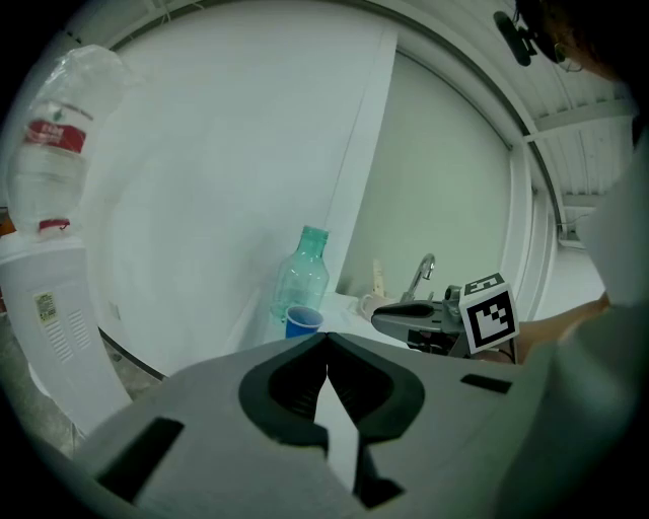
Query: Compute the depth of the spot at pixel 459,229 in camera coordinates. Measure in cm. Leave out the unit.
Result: 74.7
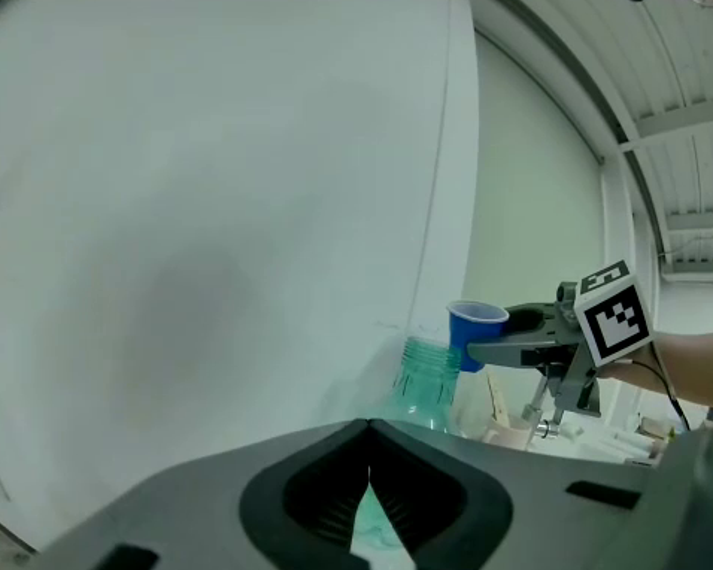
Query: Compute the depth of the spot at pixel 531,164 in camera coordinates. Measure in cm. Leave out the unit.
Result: 72.9
